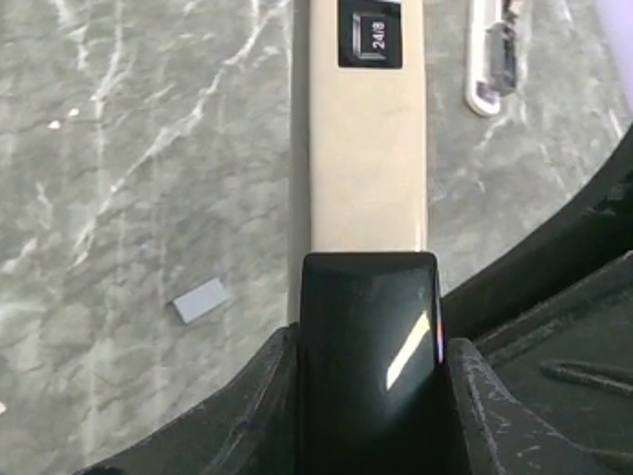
Q1. Does the spot at pixel (x=458, y=75) lie beyond 35 centimeters of the camera?
A) No
B) Yes
A1. B) Yes

Q2. Can you see whether the spot at pixel (x=324, y=355) or the spot at pixel (x=141, y=218) is farther from the camera?
A) the spot at pixel (x=324, y=355)
B) the spot at pixel (x=141, y=218)
A2. B) the spot at pixel (x=141, y=218)

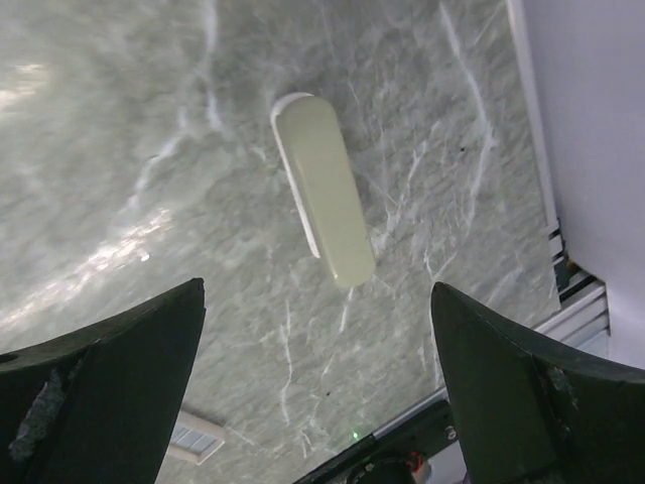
Q3. Does the spot at pixel (x=62, y=466) lie beyond 13 centimeters of the camera?
A) Yes
B) No
A3. B) No

Q4. Can you see whether the spot at pixel (x=163, y=447) or the spot at pixel (x=535, y=210) is farther from the camera?
A) the spot at pixel (x=535, y=210)
B) the spot at pixel (x=163, y=447)
A4. A) the spot at pixel (x=535, y=210)

